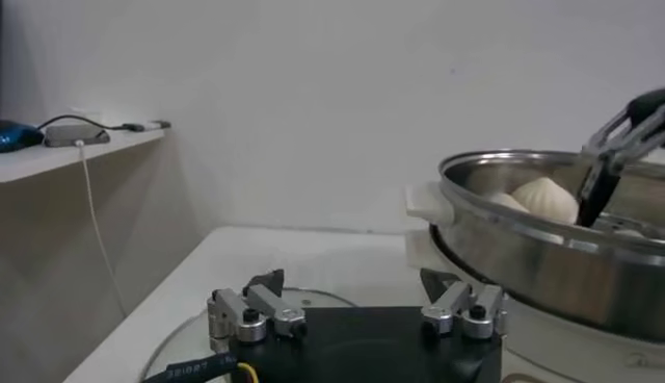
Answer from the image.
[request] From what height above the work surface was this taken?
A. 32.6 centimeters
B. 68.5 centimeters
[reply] A.
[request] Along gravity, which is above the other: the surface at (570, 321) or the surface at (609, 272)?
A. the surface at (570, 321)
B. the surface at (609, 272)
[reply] B.
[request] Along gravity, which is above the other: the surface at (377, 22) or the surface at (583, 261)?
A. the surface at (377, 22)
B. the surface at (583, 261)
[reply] A.
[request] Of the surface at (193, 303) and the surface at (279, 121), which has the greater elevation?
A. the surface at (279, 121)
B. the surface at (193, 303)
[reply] A.
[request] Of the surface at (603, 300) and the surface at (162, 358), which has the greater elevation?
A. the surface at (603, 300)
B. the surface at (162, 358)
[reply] A.
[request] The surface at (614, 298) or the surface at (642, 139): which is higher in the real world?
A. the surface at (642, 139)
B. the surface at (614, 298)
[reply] A.
